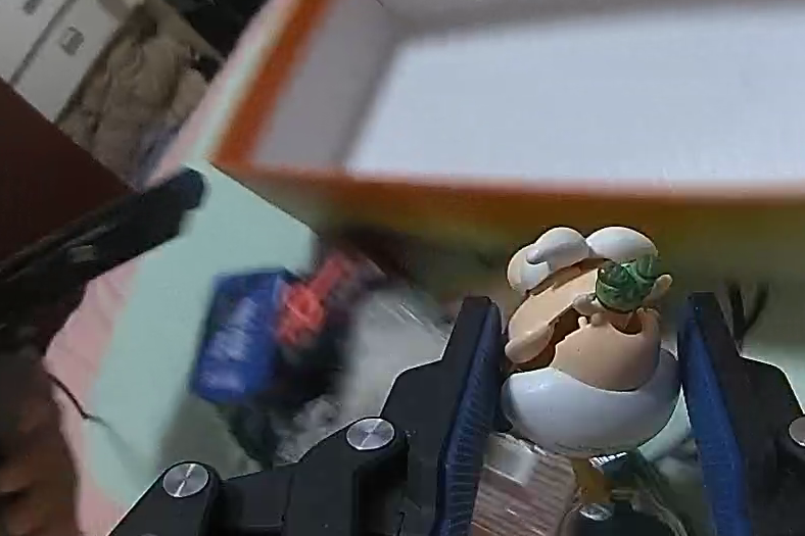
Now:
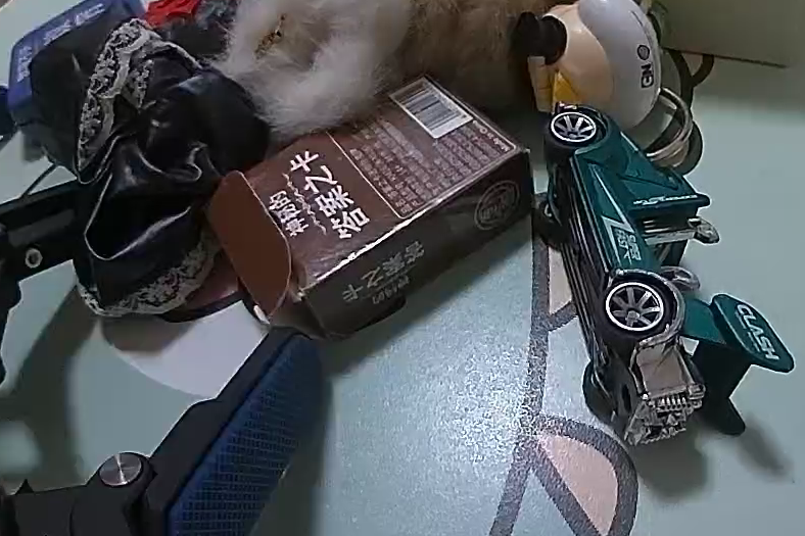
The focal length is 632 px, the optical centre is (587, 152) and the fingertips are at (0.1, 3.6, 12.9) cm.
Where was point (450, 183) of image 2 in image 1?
[551, 518]
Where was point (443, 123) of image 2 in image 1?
[522, 466]
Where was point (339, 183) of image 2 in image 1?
out of view
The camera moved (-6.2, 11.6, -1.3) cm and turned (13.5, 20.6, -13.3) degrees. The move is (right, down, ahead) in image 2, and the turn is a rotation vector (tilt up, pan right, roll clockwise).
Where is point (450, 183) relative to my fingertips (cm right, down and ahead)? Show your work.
Match in image 1: (551, 518)
Lens distortion: too large to triangulate
Estimated depth ~ 12.4 cm
Right of the camera = (x - centre x) * depth / focal length = (450 - 587) * 12.4 / 632 = -2.7 cm
Down from the camera = (y - centre y) * depth / focal length = (183 - 152) * 12.4 / 632 = 0.6 cm
Offset = (right, down, depth) - fingertips = (-2.7, 0.6, 12.4) - (0.1, 3.6, 12.9) = (-2.8, -3.0, -0.5) cm
Between the fingers? no
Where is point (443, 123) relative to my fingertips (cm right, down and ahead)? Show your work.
Match in image 1: (522, 466)
Lens distortion: too large to triangulate
Estimated depth ~ 13.6 cm
Right of the camera = (x - centre x) * depth / focal length = (443 - 587) * 13.6 / 632 = -3.1 cm
Down from the camera = (y - centre y) * depth / focal length = (123 - 152) * 13.6 / 632 = -0.6 cm
Offset = (right, down, depth) - fingertips = (-3.1, -0.6, 13.6) - (0.1, 3.6, 12.9) = (-3.2, -4.2, 0.7) cm
Between the fingers? no
